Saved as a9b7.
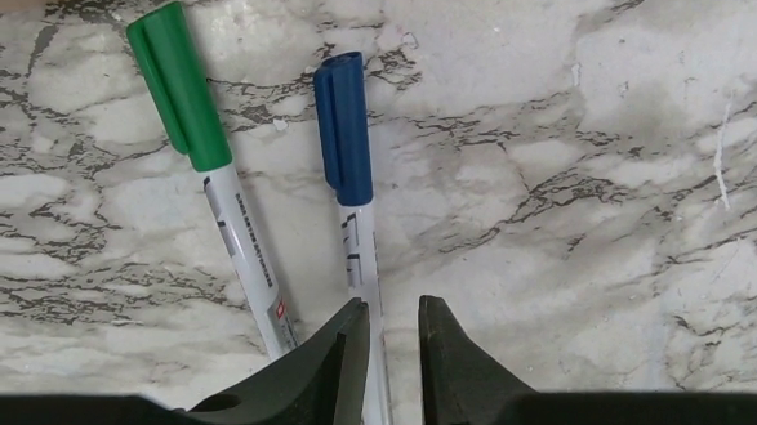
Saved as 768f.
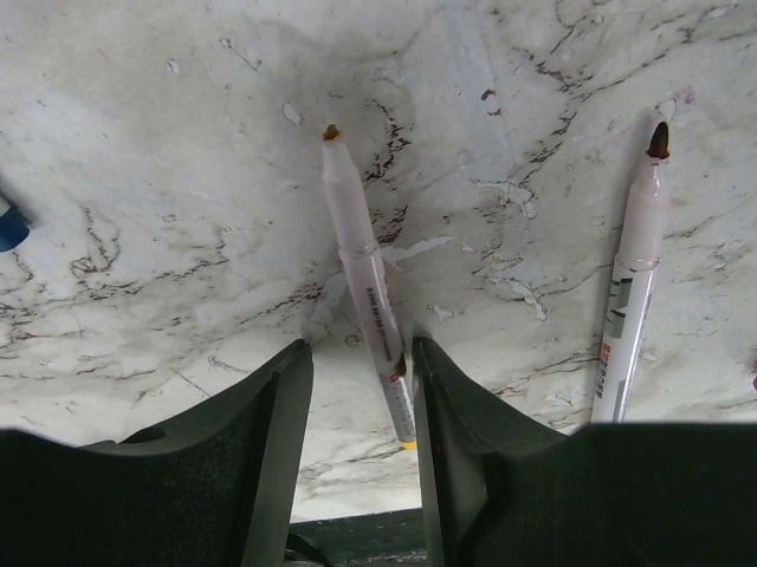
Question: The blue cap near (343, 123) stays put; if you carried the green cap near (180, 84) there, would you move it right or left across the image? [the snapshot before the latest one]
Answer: right

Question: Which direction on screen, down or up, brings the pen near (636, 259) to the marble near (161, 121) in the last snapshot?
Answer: up

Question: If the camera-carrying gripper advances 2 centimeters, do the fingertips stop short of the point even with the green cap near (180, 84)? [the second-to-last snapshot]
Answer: yes

